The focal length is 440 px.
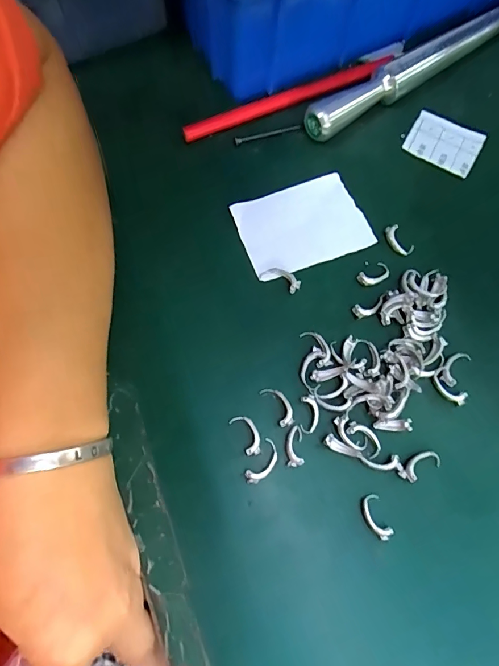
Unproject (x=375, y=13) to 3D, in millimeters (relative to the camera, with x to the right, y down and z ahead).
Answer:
(77, -196, 267)

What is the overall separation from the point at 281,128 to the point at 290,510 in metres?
0.23

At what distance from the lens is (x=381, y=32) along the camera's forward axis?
0.939ft

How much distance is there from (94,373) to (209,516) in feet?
0.30

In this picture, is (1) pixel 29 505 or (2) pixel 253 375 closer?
(1) pixel 29 505

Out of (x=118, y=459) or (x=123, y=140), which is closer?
(x=118, y=459)

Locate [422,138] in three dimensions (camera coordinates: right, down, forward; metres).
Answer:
(0.114, -0.128, 0.287)

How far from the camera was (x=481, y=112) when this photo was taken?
0.33m

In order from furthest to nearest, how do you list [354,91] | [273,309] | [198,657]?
[354,91]
[273,309]
[198,657]

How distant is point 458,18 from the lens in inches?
11.59

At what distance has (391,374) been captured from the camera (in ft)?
0.78

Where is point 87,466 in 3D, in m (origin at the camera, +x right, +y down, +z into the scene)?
(-0.069, 0.057, 0.185)

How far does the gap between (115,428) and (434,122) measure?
27.9 cm

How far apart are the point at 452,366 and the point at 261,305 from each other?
0.11 meters

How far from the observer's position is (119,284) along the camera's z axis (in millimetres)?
261

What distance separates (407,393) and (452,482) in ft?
0.16

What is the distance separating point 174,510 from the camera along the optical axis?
21.9 centimetres

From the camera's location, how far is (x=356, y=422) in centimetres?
23.0

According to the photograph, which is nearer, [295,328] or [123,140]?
[295,328]

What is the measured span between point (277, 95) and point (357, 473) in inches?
9.36

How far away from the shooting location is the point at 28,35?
19.3cm

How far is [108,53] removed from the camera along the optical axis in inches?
11.96

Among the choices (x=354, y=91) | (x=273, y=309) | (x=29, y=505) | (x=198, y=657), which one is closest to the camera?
(x=29, y=505)
